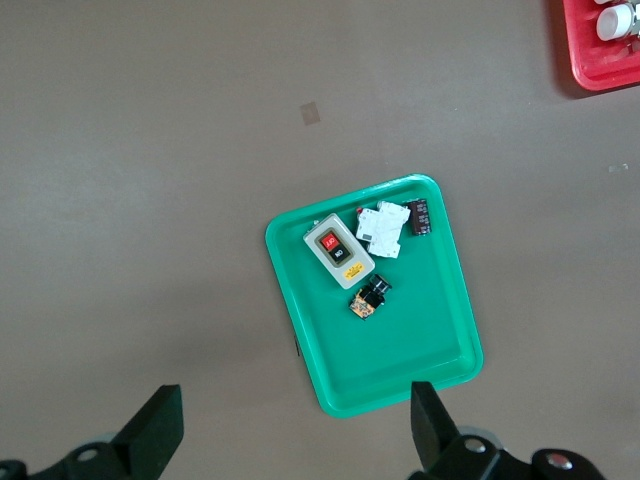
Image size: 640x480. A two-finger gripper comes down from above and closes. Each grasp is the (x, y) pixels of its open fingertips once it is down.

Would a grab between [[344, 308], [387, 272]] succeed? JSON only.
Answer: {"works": true}

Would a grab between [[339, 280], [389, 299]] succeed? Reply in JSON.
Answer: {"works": false, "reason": "blocked"}

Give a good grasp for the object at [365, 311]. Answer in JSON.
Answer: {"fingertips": [[356, 318], [384, 271]]}

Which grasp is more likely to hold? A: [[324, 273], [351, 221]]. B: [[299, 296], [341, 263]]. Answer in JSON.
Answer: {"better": "A", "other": "finger_hits_object"}

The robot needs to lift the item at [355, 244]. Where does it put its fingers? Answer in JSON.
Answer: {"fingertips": [[316, 264], [358, 231]]}

